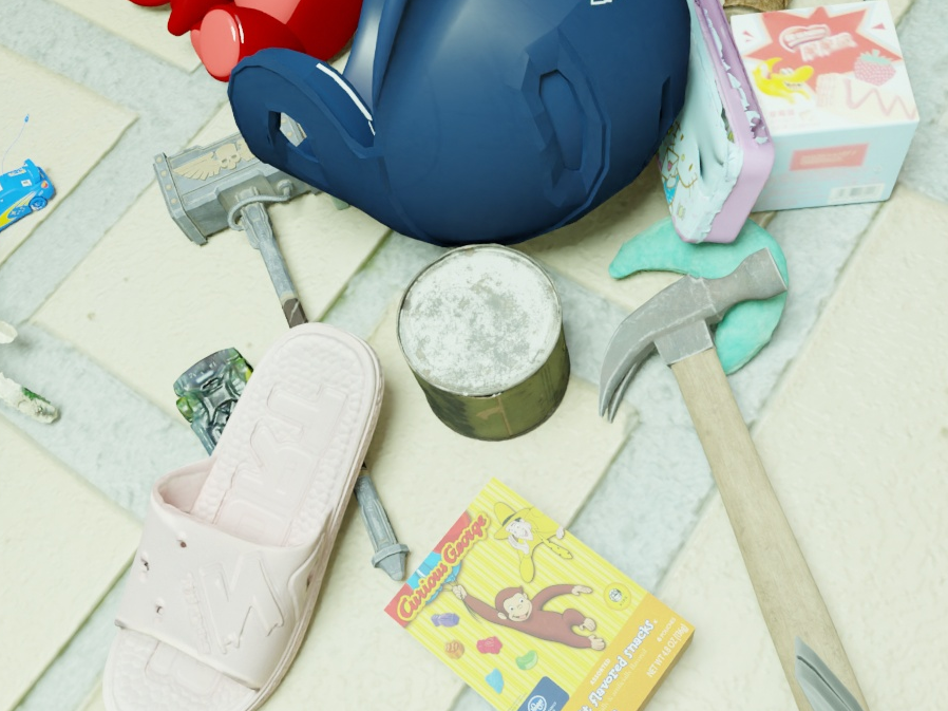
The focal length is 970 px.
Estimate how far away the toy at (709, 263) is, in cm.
57.1
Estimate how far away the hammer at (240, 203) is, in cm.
59.0
